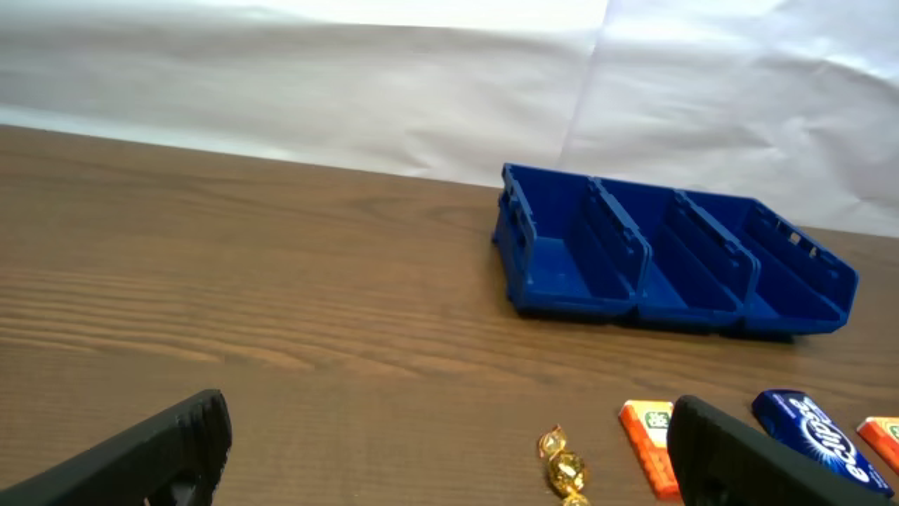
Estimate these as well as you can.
Is it untrue that the gold candy at <566, 468> is not right of the blue pack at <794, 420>?
(A) yes (B) no
=> B
If the camera were level and pointing due south, would the blue pack be toward the west or east?
(A) west (B) east
=> A
